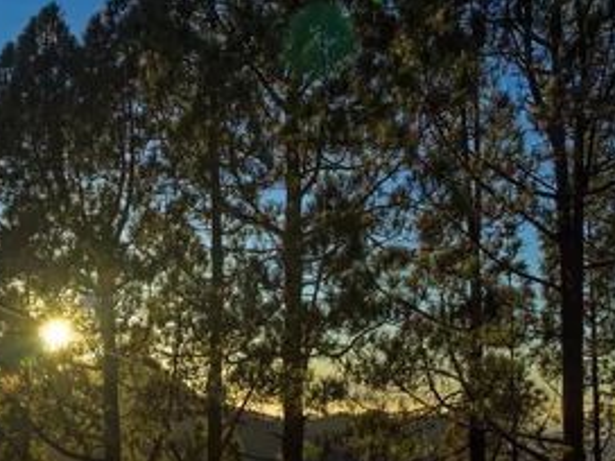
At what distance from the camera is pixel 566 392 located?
1248 centimetres

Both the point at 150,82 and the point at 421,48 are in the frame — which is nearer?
the point at 421,48

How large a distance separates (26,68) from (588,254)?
471 inches

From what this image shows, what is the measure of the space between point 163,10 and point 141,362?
5859mm

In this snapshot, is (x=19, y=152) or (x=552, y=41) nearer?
(x=552, y=41)

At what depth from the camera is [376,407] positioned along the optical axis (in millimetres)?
13408

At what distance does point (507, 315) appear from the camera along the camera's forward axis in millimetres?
15592

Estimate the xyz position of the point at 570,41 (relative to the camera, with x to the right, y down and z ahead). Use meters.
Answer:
(3.47, -2.52, 12.30)

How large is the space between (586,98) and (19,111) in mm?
9351

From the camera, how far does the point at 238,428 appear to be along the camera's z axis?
1565 centimetres

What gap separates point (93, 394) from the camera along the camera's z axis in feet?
58.1

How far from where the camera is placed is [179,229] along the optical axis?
1413 centimetres

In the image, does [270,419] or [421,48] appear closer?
[421,48]

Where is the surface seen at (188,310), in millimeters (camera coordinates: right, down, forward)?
(-1820, 1222, 13862)

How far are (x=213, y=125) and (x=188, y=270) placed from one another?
2.28 metres

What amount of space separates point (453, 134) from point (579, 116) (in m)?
1.73

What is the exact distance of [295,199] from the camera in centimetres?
1343

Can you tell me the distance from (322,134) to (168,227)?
3.08m

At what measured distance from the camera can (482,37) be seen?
1219 centimetres

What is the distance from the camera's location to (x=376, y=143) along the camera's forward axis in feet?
42.6

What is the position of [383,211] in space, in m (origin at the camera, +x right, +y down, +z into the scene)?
(1.06, -0.28, 13.04)
